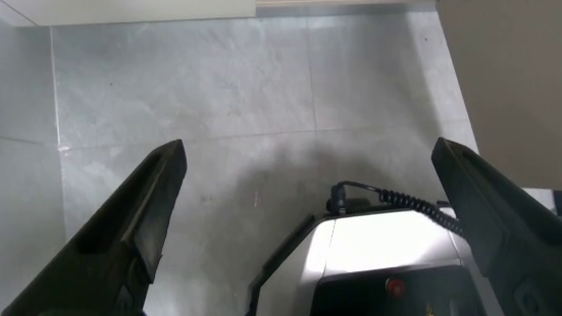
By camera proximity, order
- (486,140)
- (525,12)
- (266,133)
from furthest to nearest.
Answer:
1. (266,133)
2. (486,140)
3. (525,12)

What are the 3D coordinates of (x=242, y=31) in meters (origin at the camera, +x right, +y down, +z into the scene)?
(-0.083, -0.273, 0.719)

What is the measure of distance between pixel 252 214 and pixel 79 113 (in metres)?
0.411

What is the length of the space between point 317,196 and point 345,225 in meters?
0.237

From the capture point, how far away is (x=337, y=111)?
74.9 centimetres

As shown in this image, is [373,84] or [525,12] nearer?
[525,12]

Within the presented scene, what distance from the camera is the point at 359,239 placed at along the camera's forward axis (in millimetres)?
502

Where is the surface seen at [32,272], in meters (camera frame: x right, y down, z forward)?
(-0.432, 0.200, 0.573)

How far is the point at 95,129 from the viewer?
0.684 metres

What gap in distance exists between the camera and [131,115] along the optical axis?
694 millimetres

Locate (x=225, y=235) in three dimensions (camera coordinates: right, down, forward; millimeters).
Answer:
(-119, 168, 716)

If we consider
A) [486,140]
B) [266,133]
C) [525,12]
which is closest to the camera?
[525,12]

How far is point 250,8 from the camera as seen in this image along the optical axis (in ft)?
1.866

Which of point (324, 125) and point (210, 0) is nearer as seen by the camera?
point (210, 0)

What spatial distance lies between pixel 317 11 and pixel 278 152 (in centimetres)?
30.2

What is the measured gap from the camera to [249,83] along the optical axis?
0.724 metres

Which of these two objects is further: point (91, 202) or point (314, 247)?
point (91, 202)

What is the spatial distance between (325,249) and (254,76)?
40.7cm

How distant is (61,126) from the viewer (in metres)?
0.675

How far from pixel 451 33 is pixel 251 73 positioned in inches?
16.28

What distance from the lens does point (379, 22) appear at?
759 millimetres

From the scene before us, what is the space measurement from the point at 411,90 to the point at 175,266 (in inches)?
25.97

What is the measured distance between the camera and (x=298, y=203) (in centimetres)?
73.3
